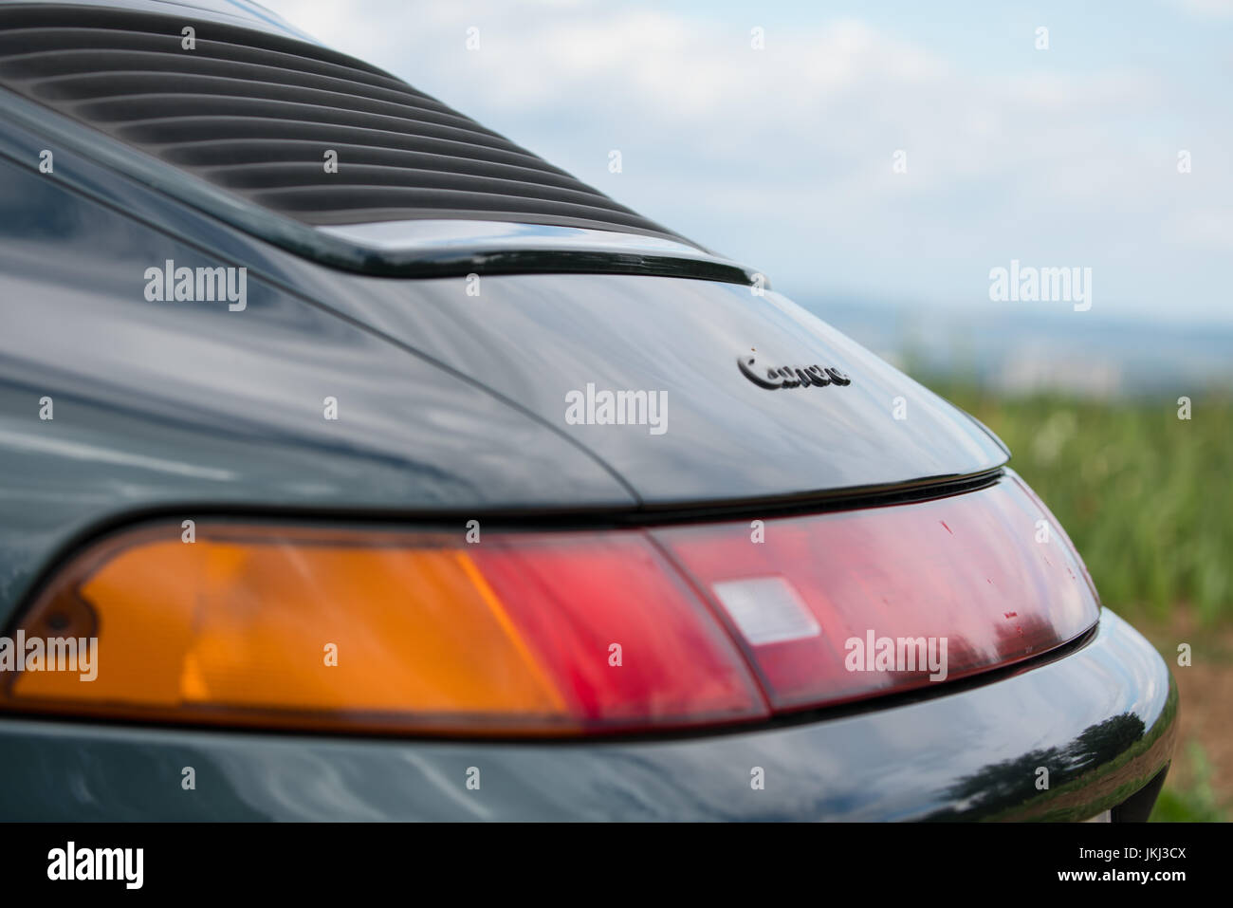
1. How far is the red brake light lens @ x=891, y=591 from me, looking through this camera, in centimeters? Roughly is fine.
142 cm
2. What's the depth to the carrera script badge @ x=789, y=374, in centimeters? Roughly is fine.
159 cm
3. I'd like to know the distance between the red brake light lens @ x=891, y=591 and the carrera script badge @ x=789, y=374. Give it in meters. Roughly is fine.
0.26 m
